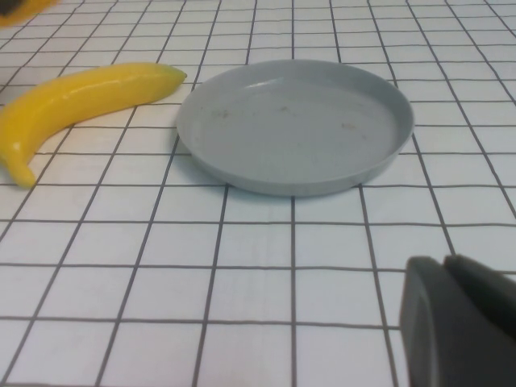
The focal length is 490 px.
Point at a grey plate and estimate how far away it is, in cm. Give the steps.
Location: (294, 124)
Edge pixels: (176, 128), (413, 128)
Span in the image = 413 - 176 = 237 px
Actual span ≈ 18.9 cm
Distance = focal length × actual span / span in the image = 490 × 18.9 / 237 = 39.1 cm
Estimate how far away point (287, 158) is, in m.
0.384
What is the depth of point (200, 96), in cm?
44.4
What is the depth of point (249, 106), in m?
0.448
